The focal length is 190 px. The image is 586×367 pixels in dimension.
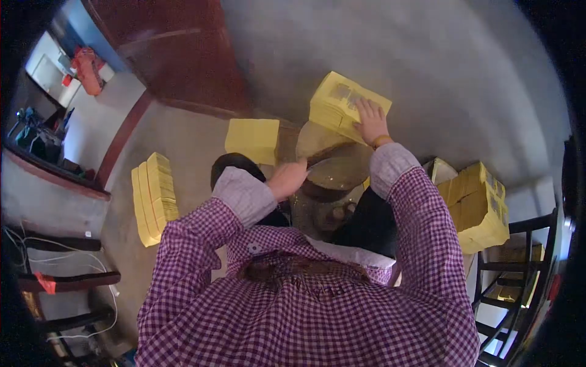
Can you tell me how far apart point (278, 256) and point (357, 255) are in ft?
0.608

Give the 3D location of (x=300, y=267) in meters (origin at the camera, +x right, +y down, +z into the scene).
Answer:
(0.024, 0.172, 0.359)

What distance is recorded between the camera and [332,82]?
49.7cm

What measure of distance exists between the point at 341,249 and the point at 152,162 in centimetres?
95.1

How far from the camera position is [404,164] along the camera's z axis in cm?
33.3

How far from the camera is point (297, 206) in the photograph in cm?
83.6

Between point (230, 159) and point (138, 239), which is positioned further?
point (138, 239)

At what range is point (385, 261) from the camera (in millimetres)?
383

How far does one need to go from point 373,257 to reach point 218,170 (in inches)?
16.86

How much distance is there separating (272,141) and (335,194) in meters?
0.360

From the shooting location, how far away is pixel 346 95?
1.599 ft

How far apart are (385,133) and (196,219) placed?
483 millimetres

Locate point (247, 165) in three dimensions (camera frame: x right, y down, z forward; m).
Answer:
(-0.104, -0.044, 0.460)

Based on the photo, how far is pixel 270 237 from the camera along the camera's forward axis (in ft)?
1.446

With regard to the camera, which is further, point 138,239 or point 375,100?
point 138,239

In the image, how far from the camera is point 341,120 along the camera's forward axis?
1.718 feet

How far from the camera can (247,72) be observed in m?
0.708

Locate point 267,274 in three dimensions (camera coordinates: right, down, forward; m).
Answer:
(-0.044, 0.189, 0.356)

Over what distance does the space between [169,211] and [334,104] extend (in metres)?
0.827

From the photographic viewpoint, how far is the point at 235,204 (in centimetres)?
34.0
